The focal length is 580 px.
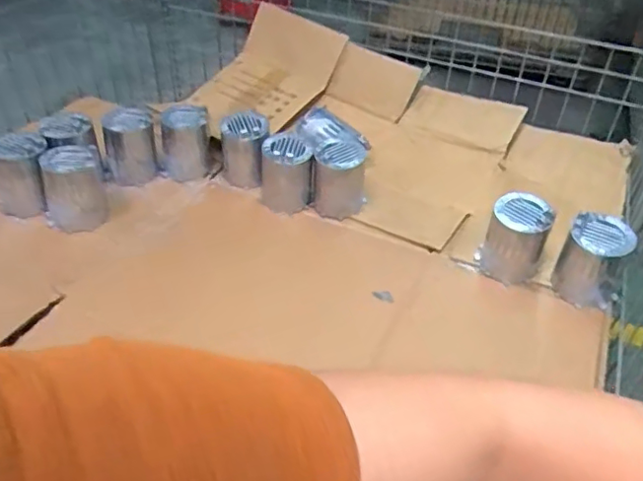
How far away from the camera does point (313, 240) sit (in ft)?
3.35

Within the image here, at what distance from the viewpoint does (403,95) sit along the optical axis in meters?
1.23

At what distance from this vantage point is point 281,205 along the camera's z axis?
3.488 ft

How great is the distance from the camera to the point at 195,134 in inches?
42.09

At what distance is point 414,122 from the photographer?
127.0cm

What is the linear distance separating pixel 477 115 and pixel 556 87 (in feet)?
0.54

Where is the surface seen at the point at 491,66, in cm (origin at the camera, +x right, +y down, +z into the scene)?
(34.5, -35.3, 116.6)

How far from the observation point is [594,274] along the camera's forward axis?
2.639 ft

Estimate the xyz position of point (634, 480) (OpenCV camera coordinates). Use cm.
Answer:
(16.1, 12.4, 29.6)

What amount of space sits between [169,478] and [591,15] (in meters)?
2.75

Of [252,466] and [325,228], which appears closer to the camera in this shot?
[252,466]

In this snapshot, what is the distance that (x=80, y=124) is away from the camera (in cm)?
101.0

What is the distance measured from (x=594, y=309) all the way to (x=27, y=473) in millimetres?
807

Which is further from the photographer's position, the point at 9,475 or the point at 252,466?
the point at 252,466

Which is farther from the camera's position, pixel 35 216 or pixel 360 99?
pixel 360 99

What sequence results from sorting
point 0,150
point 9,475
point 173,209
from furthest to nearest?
point 173,209 > point 0,150 > point 9,475

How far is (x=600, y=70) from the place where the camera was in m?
1.09

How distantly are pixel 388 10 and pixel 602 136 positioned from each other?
22.55 inches

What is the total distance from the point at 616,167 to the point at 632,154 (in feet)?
0.15

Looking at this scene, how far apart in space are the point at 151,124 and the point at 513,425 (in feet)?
2.98

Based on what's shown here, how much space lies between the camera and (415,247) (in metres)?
0.96

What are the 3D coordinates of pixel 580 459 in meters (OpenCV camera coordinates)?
(0.132, 0.112, 0.294)

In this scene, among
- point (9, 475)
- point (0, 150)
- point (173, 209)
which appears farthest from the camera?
point (173, 209)
